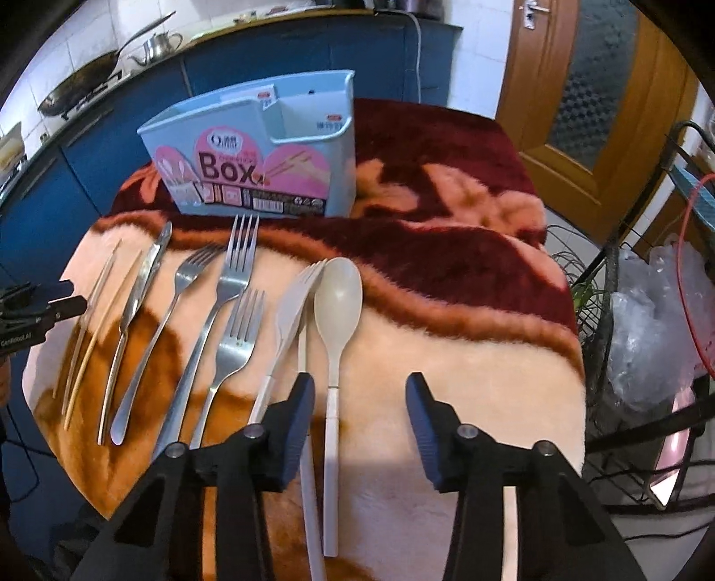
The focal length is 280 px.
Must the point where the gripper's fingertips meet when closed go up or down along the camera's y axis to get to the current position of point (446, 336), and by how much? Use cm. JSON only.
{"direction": "up", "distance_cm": 2.1}

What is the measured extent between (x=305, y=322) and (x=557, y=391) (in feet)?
0.529

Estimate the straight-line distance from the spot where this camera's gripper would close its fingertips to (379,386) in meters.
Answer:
0.016

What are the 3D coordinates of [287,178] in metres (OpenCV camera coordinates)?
(-0.052, -0.096, 0.180)

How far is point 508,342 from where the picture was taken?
0.149m

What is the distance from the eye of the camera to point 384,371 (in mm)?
145

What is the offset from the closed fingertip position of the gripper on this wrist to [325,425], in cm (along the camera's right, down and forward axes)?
(-1.8, 2.3, 0.3)

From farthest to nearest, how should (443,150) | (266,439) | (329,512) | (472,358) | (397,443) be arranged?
(443,150)
(472,358)
(397,443)
(329,512)
(266,439)

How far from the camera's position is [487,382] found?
5.45 inches

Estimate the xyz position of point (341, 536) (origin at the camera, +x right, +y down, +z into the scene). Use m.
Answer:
(-0.009, 0.112, 0.101)

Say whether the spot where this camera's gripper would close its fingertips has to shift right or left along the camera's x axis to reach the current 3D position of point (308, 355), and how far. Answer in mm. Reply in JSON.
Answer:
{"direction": "left", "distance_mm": 29}

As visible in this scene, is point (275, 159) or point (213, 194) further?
point (213, 194)

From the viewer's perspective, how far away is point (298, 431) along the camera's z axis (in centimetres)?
8.8

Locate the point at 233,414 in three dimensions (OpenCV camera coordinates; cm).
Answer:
(-7.0, 5.8, 13.4)

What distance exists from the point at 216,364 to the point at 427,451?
0.130 metres

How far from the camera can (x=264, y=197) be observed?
0.197 m

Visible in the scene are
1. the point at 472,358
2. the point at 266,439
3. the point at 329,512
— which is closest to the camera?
the point at 266,439

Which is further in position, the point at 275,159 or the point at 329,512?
the point at 275,159

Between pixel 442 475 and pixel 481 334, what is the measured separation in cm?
10.6

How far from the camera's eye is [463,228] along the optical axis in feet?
0.628

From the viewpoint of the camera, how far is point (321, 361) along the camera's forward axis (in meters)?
0.150

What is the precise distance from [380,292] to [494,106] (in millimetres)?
1465

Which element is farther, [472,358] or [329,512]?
[472,358]

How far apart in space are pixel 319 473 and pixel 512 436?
0.105 meters

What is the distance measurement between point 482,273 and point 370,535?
17.3 centimetres

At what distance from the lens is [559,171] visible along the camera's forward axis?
900 mm

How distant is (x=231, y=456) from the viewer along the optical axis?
2.51 inches
